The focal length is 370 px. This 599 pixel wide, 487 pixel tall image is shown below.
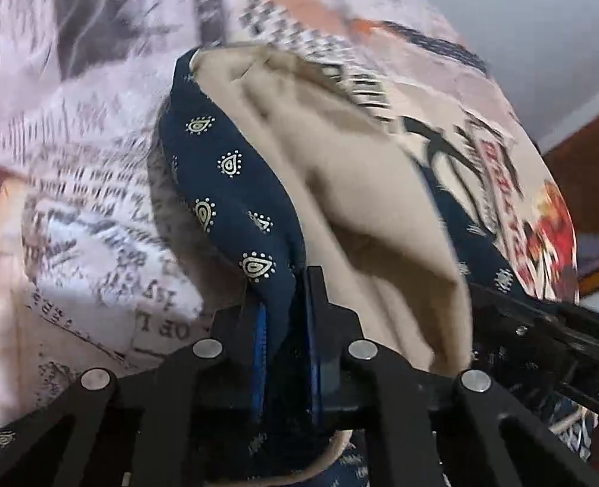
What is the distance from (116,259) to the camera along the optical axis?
0.14 meters

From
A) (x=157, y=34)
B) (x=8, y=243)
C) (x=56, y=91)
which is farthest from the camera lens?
(x=157, y=34)

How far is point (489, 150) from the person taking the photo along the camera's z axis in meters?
0.32

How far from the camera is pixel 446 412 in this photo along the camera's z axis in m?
0.07

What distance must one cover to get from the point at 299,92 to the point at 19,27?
20.3 cm

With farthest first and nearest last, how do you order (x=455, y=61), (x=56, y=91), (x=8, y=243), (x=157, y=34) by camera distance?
(x=455, y=61) > (x=157, y=34) > (x=56, y=91) > (x=8, y=243)

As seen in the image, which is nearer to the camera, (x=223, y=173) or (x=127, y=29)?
(x=223, y=173)

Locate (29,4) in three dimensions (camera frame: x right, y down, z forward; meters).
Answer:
(-0.190, -0.157, 0.161)

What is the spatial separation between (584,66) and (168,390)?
7.015 ft

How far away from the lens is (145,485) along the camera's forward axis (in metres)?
0.05

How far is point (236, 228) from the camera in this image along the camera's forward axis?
0.12 metres

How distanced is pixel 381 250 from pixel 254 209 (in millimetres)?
59

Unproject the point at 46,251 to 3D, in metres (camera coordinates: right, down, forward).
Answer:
(-0.112, 0.008, 0.135)

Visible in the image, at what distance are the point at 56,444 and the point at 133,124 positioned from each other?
207 mm

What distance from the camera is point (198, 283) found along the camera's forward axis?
15.6cm

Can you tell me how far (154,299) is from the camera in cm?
14.9

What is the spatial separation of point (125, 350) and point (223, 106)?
122 millimetres

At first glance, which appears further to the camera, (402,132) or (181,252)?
(402,132)

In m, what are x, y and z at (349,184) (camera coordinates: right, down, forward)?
(0.021, -0.024, 0.147)

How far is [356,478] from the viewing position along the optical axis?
0.524 ft

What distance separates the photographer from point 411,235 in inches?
6.16

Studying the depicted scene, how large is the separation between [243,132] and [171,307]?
8.3 centimetres

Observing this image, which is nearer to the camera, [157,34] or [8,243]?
[8,243]
